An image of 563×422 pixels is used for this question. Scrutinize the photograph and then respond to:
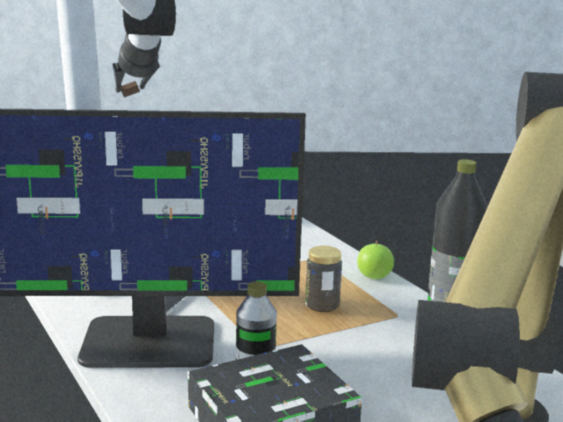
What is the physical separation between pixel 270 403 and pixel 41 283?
1.526 ft

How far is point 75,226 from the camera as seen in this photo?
1.314m

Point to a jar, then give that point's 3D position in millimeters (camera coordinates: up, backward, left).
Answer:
[324,279], at (-125, -1491, -78)

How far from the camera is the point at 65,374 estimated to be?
8.519 ft

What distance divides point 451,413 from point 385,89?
4057 millimetres

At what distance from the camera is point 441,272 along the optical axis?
55.71 inches

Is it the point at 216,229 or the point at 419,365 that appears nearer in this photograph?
the point at 419,365

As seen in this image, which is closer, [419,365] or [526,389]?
[419,365]

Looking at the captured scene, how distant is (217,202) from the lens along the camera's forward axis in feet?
4.310

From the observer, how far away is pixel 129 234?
1.323 metres

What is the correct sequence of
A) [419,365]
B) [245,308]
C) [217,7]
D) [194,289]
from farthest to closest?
[217,7] > [194,289] > [245,308] > [419,365]

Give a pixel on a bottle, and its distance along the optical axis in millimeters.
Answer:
(255, 323), 1258 millimeters

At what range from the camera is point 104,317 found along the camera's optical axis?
145.7cm

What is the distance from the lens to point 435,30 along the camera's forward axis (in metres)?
5.008

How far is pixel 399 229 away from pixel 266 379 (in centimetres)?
280.3

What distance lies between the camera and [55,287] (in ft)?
4.420

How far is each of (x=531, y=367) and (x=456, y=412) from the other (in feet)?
1.321

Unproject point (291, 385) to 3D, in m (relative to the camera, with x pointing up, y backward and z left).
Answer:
(-0.249, -1.164, -0.014)

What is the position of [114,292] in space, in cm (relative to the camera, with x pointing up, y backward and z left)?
(-13.5, -135.7, 27.7)
